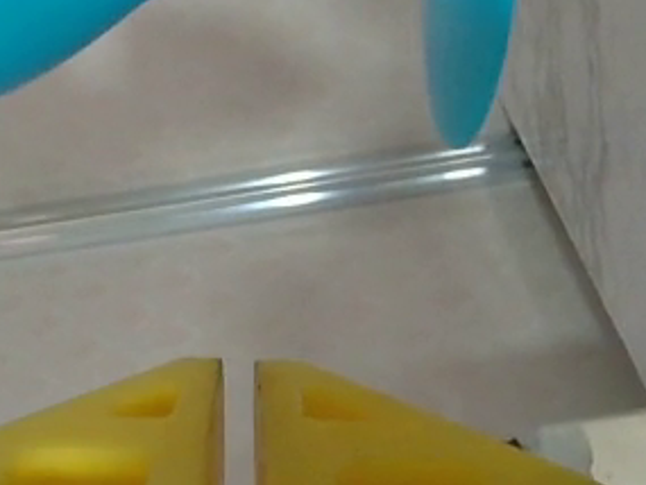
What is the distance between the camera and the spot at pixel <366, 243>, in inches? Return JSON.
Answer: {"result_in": 30.6}
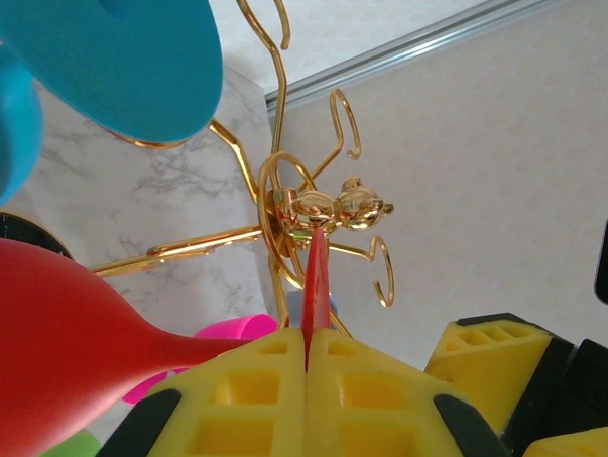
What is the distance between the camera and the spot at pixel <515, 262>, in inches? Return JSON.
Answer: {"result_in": 27.0}
